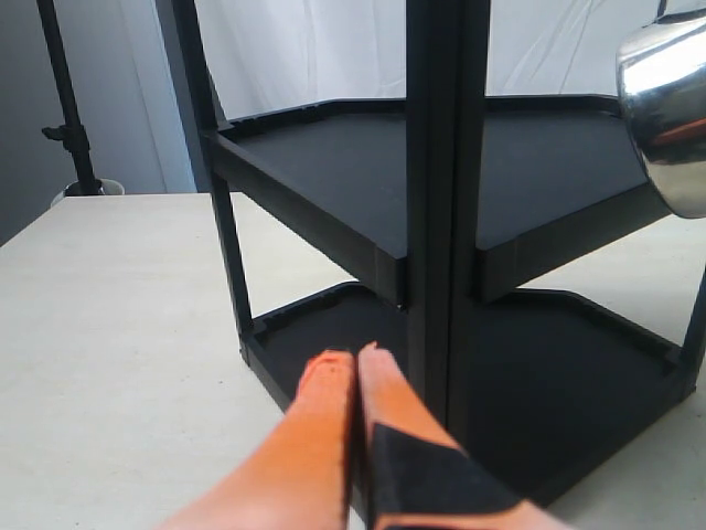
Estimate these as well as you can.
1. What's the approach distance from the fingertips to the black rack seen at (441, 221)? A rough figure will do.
around 8 centimetres
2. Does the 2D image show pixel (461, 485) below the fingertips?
yes
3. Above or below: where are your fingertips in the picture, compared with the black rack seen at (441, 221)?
below
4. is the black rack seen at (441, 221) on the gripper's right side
yes
